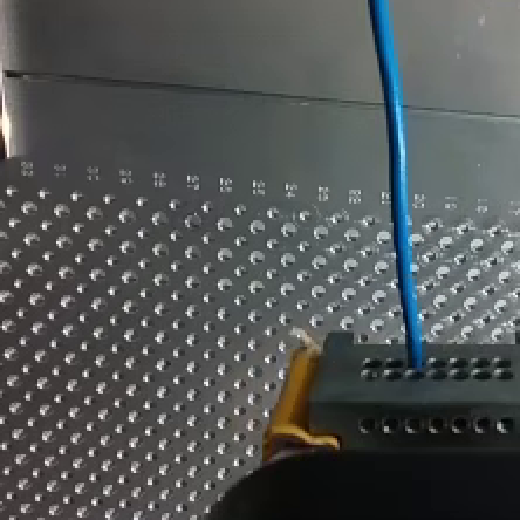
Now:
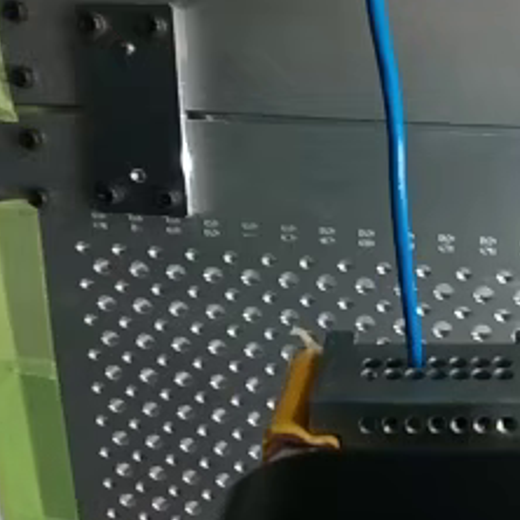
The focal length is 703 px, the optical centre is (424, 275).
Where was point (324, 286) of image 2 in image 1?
[127, 220]
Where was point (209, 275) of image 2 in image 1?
[26, 208]
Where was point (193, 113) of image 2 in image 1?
[10, 72]
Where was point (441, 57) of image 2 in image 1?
[216, 37]
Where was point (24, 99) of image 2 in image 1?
out of view
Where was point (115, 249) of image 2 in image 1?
out of view
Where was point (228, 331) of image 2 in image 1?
[44, 257]
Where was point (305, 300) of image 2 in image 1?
[111, 231]
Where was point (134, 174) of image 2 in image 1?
out of view
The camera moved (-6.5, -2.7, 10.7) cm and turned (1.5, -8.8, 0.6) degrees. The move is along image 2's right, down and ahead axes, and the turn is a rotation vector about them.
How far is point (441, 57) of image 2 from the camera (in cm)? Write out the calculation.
In image 1: (216, 37)
Lens distortion: small
With the camera's turn undone = (216, 37) rotated by (-1.5, 8.8, -0.6) degrees = (328, 66)
Shift in x = 328 - 441 = -113 px
Pixels from centre = 328 - 424 = -96 px
Depth = (focal length * move right - pixels from centre * move ahead) / shift = (703 * (-6.5) - (-96) * 10.7) / (-113) = (-4569.5 - (-1027.2)) / (-113) = -3542.3 / (-113) = 31.3 cm
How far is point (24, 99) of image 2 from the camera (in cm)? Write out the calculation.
In image 1: out of view, so can't triangulate
Estimated depth: about 35.2 cm
